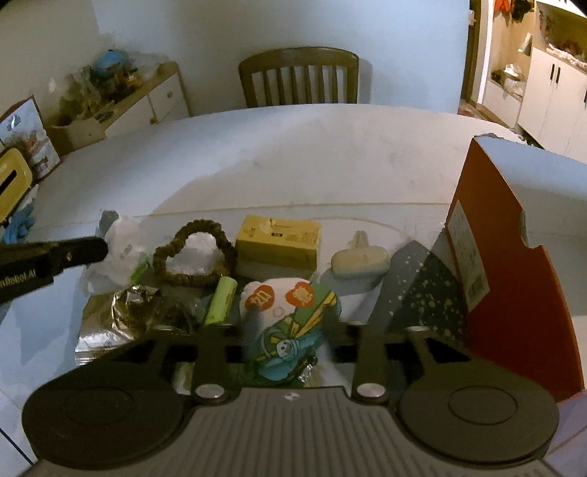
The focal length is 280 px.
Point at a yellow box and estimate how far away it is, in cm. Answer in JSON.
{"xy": [282, 242], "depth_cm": 22.7}
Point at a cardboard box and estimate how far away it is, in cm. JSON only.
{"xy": [516, 221], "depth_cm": 13.0}
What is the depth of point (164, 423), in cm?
4.2
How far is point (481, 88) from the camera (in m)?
1.984
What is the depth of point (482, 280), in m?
0.172
